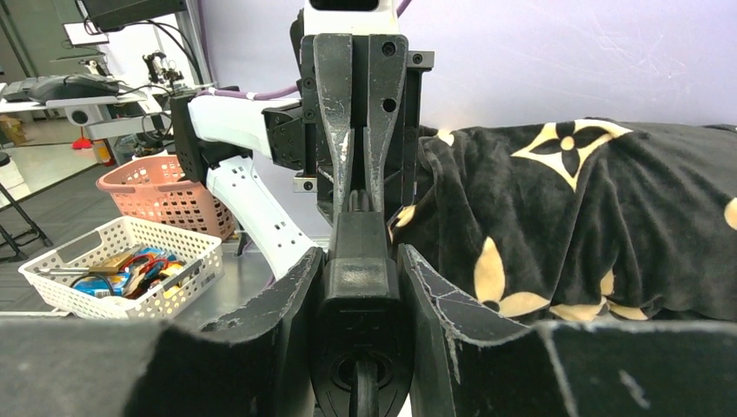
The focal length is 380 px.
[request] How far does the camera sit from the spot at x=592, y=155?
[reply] 512 mm
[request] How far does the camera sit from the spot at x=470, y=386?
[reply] 56 mm
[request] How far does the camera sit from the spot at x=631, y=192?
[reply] 486 mm
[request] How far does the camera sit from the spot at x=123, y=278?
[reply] 696 mm
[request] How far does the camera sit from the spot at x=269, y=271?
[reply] 750 mm
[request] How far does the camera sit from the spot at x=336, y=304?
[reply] 100 mm
